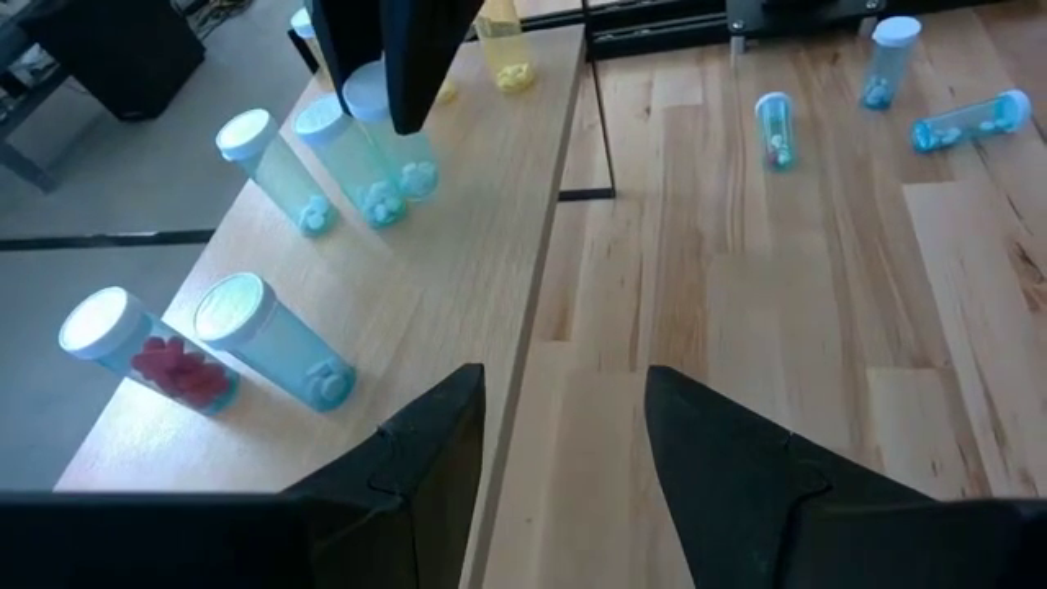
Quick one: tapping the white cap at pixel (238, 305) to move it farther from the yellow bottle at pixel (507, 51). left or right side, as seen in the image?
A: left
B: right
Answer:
B
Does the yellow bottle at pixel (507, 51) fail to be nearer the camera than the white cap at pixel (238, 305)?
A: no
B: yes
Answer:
B
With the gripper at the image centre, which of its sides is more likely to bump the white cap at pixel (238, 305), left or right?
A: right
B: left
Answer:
B
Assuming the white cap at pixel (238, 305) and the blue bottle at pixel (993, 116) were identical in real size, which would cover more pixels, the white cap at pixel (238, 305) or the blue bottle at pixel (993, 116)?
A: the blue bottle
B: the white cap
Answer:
B
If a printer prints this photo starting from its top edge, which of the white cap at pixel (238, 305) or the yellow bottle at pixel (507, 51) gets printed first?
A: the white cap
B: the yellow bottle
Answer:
B
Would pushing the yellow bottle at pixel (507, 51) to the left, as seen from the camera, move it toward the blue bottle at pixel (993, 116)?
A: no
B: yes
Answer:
A
